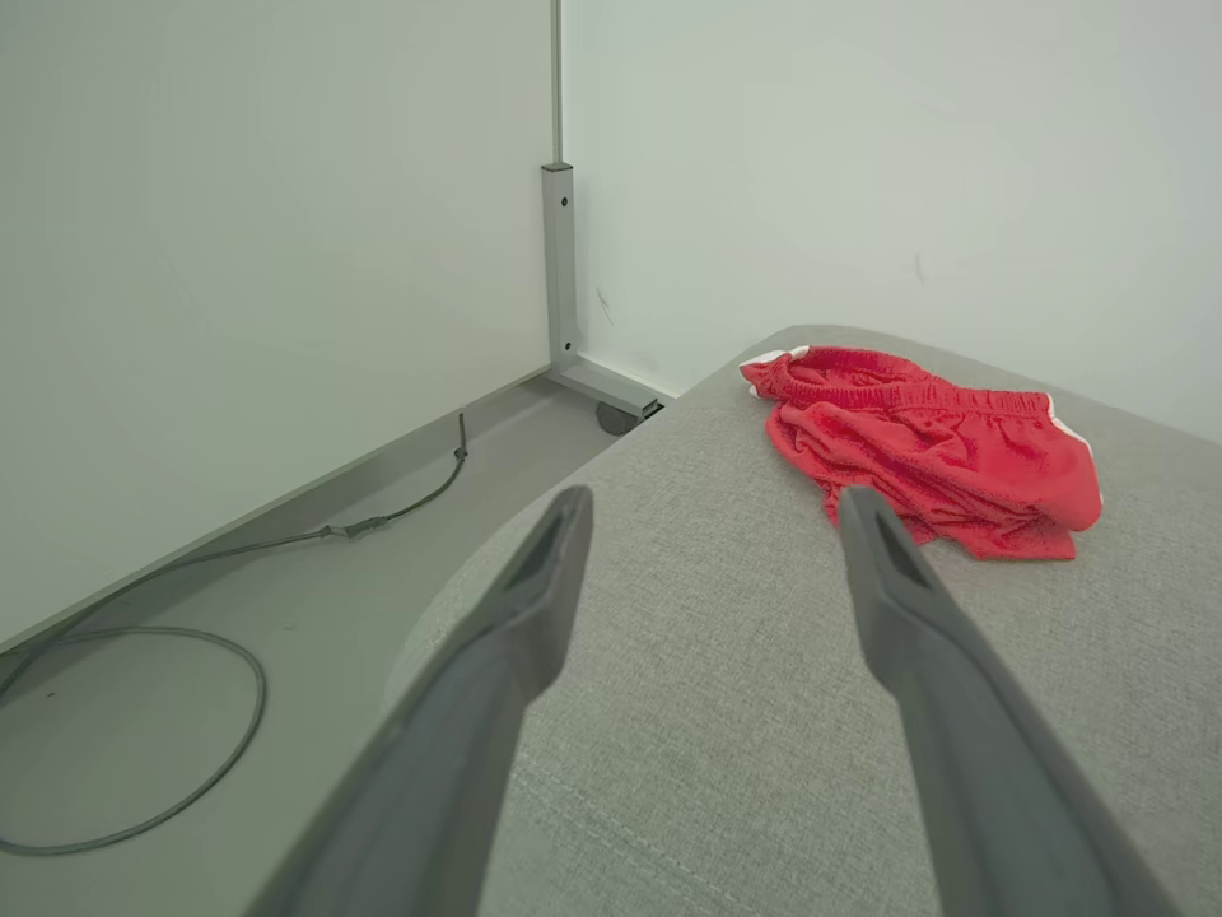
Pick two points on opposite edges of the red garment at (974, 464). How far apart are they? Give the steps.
Physical size ≈ 18.1 cm
Endpoints: (769, 417), (1101, 494)
Size in pixels = √((1101 - 769)² + (494 - 417)²) = 341 px
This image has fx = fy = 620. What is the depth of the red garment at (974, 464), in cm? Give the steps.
Depth = focal length · physical size / size in pixels = 620 · 18.1 / 341 = 32.9 cm
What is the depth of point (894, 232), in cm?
67.9
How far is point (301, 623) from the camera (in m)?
0.654
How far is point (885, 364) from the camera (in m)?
0.420
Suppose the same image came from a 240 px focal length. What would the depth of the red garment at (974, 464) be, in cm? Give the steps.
Depth = focal length · physical size / size in pixels = 240 · 18.1 / 341 = 12.7 cm
